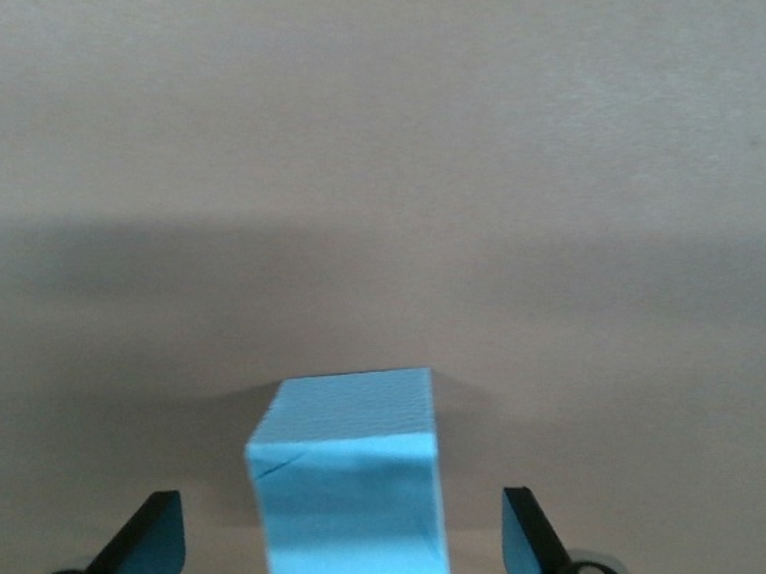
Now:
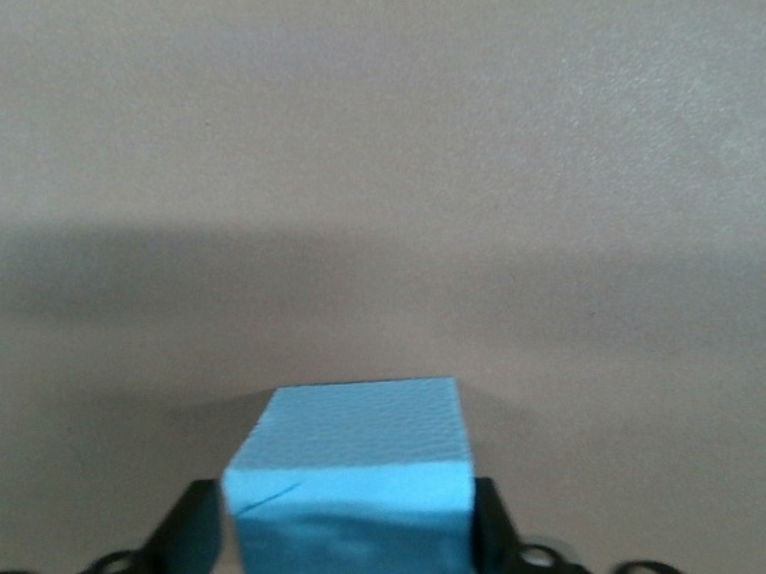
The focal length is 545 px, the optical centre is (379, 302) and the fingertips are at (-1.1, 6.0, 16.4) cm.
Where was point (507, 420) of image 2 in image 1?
[469, 401]
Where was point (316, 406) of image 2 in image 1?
[316, 393]
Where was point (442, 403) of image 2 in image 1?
[417, 389]
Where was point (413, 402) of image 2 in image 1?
[393, 388]
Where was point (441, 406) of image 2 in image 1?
[415, 391]
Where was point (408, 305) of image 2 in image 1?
[402, 295]
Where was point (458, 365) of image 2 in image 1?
[438, 354]
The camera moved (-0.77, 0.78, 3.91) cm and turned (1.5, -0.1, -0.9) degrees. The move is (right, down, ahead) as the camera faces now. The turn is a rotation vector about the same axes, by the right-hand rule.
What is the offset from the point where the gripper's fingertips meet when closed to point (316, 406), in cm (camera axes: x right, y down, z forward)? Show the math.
In image 1: (316, 393)
Lens distortion: small
Without the rotation = (316, 393) rotated by (-1.5, 0.1, 0.9) degrees = (315, 407)
Disparity in x = 315 − 316 = -1 px, too small to triangulate
Depth by eye ≈ 16.1 cm
Right of the camera = (x − centre x) × depth / focal length = (316 − 379) × 16.1 / 545 = -1.9 cm
Down from the camera = (y − centre y) × depth / focal length = (406 − 302) × 16.1 / 545 = 3.1 cm
Offset = (right, down, depth) − fingertips = (-1.9, 3.1, 16.1) − (-1.1, 6.0, 16.4) = (-0.8, -2.9, -0.3) cm
Is that point where the fingertips would close? no
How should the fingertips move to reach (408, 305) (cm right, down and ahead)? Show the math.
In image 1: (402, 295)
Lens distortion: small
Without the rotation = (402, 295) rotated by (-1.5, 0.1, 0.9) degrees = (403, 310)
Disparity in x = 403 − 408 = -5 px, too small to triangulate
Depth by eye ≈ 17.4 cm
Right of the camera = (x − centre x) × depth / focal length = (408 − 379) × 17.4 / 545 = 0.9 cm
Down from the camera = (y − centre y) × depth / focal length = (305 − 302) × 17.4 / 545 = 0.1 cm
Offset = (right, down, depth) − fingertips = (0.9, 0.1, 17.4) − (-1.1, 6.0, 16.4) = (2.0, -5.9, 1.0) cm
Is that point where the fingertips would close? no
